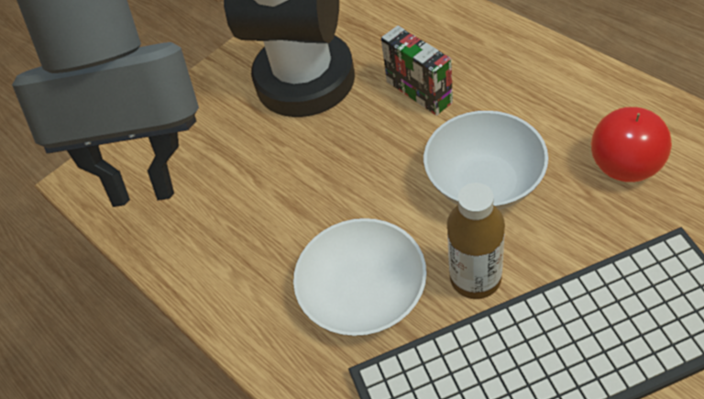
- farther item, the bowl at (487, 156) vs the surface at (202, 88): the surface at (202, 88)
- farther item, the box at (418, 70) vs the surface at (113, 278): the surface at (113, 278)
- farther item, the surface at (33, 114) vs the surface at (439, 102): the surface at (439, 102)
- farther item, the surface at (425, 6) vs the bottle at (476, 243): the surface at (425, 6)
